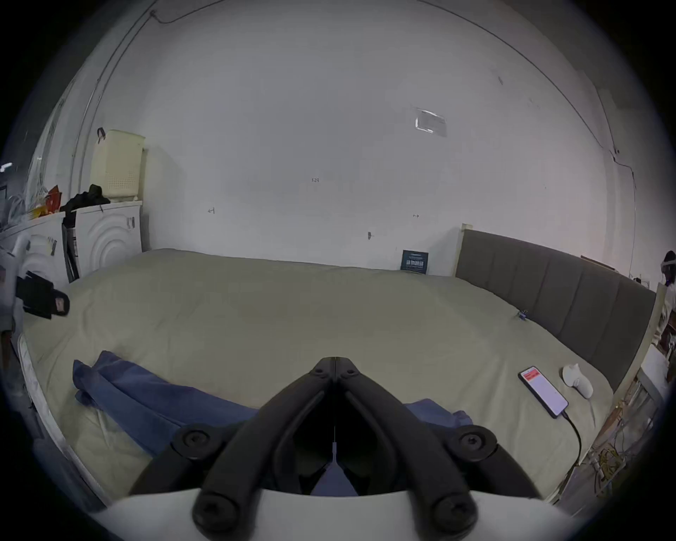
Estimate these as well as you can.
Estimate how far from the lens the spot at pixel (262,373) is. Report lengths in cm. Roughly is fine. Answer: 31 centimetres
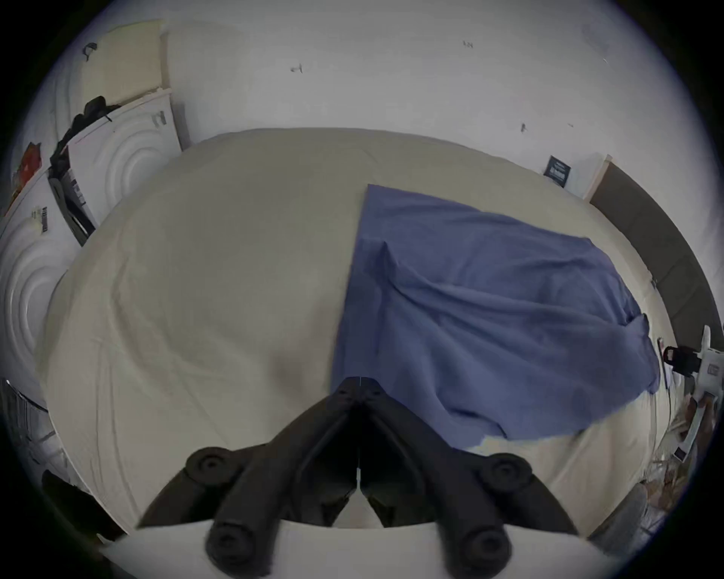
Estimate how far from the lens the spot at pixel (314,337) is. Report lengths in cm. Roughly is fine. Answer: 17 centimetres
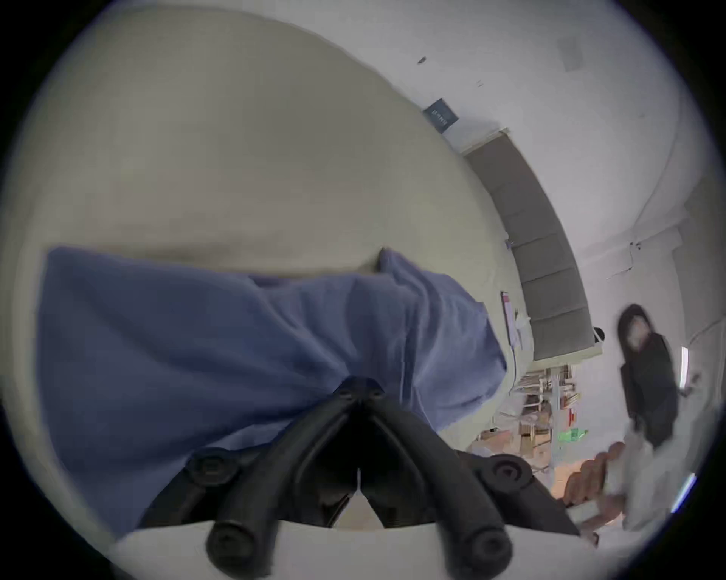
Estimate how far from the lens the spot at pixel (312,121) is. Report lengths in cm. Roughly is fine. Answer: 18 centimetres
